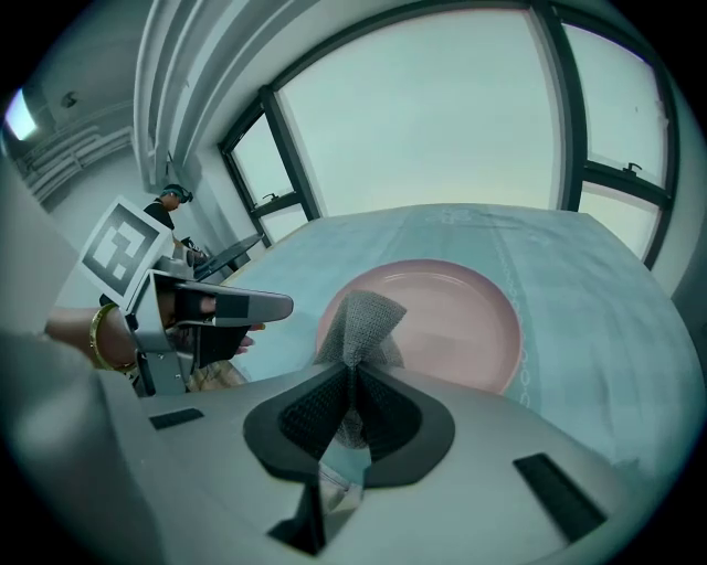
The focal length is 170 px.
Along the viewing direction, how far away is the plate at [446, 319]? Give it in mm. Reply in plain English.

About 208mm.

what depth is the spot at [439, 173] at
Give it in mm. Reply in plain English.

720mm or so.

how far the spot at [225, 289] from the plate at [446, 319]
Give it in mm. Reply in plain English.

About 258mm.

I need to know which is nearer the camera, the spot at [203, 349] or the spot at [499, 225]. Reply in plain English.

The nearer one is the spot at [203, 349].

